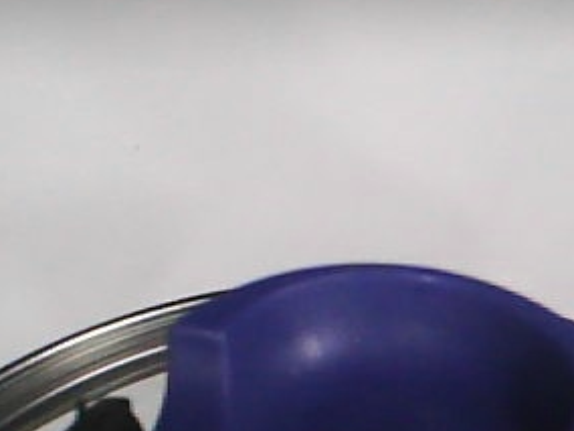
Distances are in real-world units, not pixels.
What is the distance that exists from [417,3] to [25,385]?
23.2 cm

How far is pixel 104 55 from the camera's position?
13.04 inches

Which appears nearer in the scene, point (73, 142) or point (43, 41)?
point (43, 41)

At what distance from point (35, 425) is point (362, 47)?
0.743 ft

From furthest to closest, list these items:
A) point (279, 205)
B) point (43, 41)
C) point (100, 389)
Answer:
point (279, 205), point (43, 41), point (100, 389)

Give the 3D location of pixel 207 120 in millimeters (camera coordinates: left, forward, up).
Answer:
(28, 356, 34)

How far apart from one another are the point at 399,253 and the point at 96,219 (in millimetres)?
128

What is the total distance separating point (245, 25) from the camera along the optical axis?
342 millimetres

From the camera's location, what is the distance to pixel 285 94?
1.184 ft

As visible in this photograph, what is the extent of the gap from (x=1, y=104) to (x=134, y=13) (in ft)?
0.17

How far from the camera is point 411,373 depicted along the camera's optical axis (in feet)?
0.41

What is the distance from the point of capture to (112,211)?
362mm

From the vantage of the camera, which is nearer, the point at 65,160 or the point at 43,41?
the point at 43,41

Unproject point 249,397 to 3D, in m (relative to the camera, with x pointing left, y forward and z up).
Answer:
(0.004, 0.117, -0.021)

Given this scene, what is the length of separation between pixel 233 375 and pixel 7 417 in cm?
6.8

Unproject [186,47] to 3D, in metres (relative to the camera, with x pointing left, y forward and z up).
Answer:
(0.033, 0.339, 0.057)

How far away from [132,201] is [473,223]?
0.15 meters

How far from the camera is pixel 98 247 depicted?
368mm

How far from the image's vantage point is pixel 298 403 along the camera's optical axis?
0.395 ft

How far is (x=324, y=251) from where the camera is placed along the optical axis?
0.40 m

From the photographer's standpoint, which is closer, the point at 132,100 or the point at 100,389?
the point at 100,389

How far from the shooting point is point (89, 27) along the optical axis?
1.066 feet

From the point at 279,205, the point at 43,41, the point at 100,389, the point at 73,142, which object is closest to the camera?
the point at 100,389
